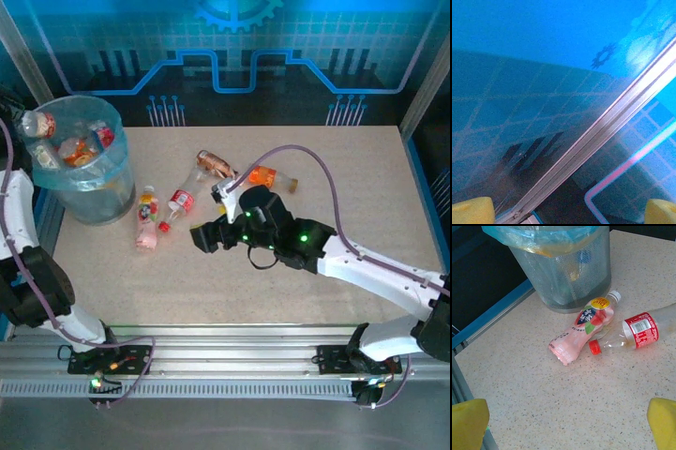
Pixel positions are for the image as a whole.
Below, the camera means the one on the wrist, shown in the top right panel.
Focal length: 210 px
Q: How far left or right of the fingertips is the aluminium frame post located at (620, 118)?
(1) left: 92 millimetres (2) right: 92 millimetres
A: (2) right: 92 millimetres
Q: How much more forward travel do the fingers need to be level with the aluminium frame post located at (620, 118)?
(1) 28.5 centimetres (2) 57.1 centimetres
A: (1) 28.5 centimetres
